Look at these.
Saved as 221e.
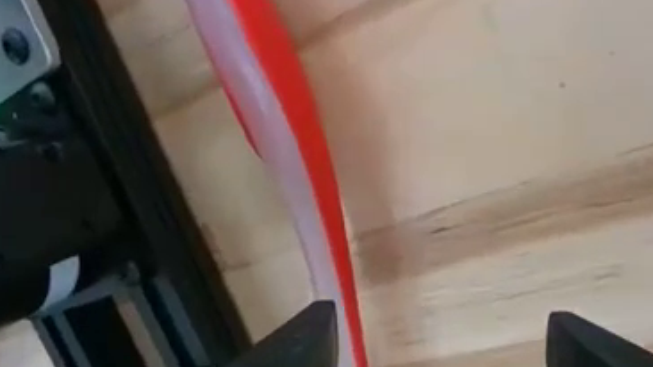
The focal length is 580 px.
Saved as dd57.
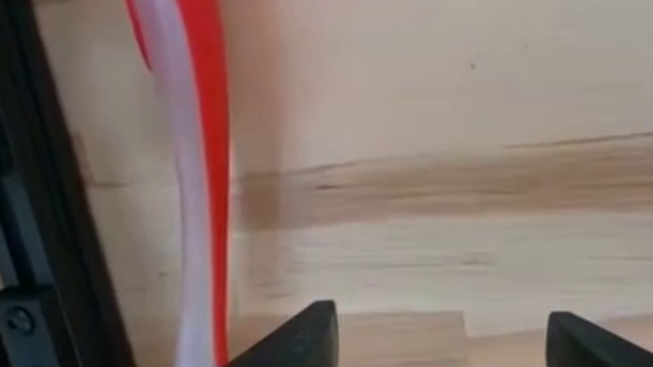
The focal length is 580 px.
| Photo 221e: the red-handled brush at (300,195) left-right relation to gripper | left |
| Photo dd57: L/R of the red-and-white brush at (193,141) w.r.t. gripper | left |
